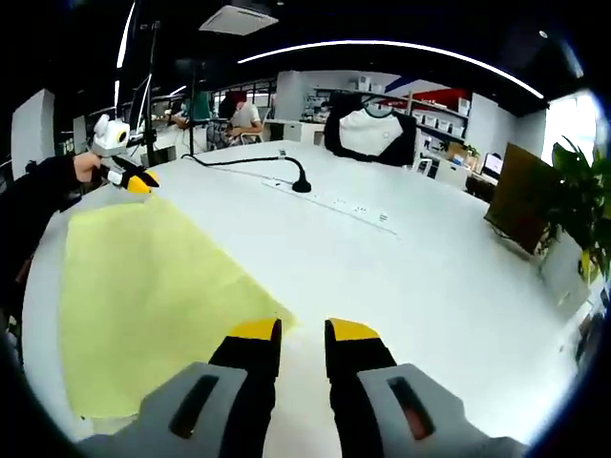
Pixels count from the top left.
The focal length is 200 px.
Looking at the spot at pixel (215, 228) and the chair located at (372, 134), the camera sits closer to the spot at pixel (215, 228).
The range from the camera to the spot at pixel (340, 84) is 452 cm.
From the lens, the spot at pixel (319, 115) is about 426 cm away.
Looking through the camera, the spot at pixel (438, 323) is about 15 cm away.
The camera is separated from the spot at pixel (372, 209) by 36 cm.
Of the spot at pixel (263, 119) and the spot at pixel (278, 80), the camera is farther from the spot at pixel (278, 80).
